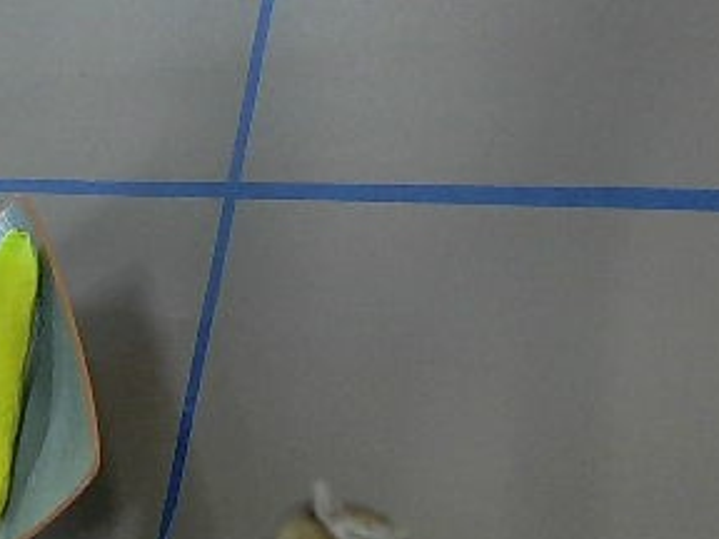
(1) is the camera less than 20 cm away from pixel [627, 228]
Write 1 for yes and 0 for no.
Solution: 0
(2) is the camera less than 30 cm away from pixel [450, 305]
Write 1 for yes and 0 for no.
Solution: 0
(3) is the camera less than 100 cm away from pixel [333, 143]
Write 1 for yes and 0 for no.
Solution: 1
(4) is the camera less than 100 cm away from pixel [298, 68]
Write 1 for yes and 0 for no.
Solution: 1
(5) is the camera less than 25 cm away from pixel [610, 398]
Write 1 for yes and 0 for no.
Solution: 0
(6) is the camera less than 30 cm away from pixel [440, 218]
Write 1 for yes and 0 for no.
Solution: 0
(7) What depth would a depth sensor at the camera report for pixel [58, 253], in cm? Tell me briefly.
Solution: The distance from the camera to pixel [58, 253] is 79.7 cm.
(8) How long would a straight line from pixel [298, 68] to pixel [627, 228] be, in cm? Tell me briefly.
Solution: The 3D distance between pixel [298, 68] and pixel [627, 228] comes to 23.9 cm.
